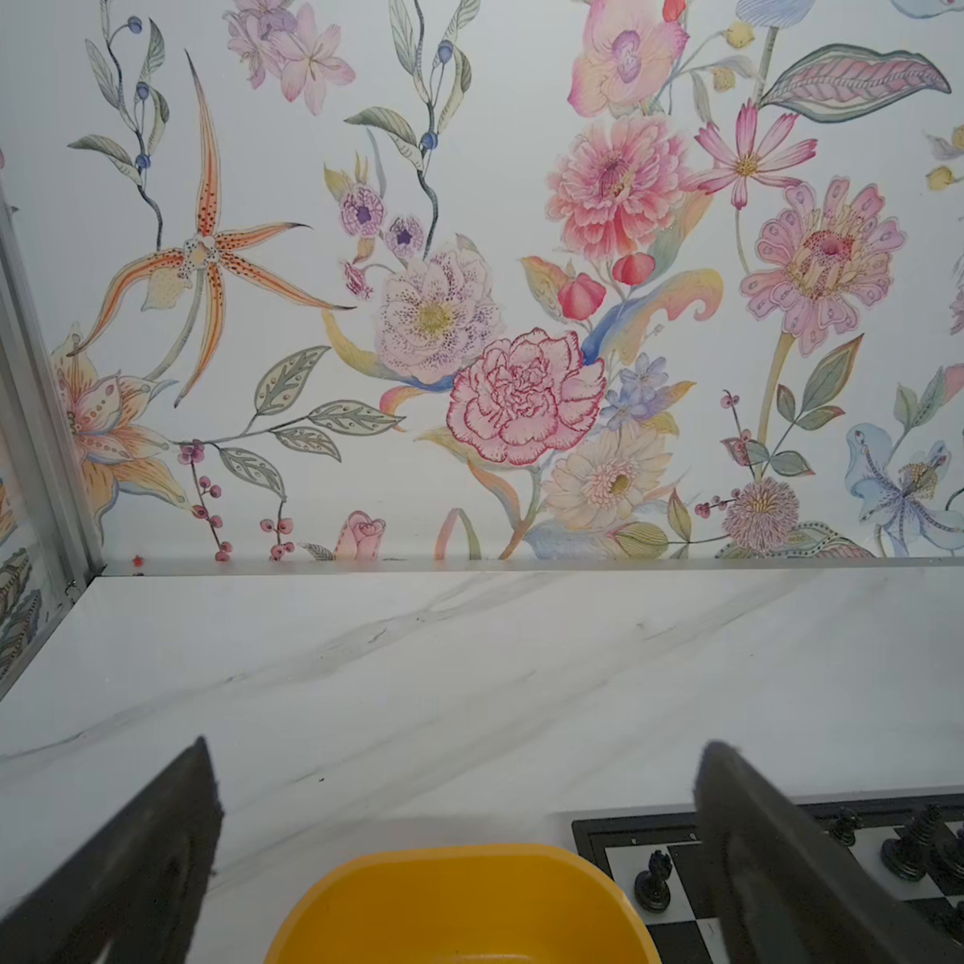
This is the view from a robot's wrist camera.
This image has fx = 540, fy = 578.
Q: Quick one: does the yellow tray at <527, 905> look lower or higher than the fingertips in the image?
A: Lower.
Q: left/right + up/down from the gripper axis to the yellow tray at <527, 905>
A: Right 4 centimeters, down 21 centimeters.
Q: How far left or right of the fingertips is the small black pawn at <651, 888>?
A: Right 10 centimeters.
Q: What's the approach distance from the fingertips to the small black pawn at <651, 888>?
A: 10 centimeters.
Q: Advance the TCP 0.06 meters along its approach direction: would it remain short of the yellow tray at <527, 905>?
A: Yep.
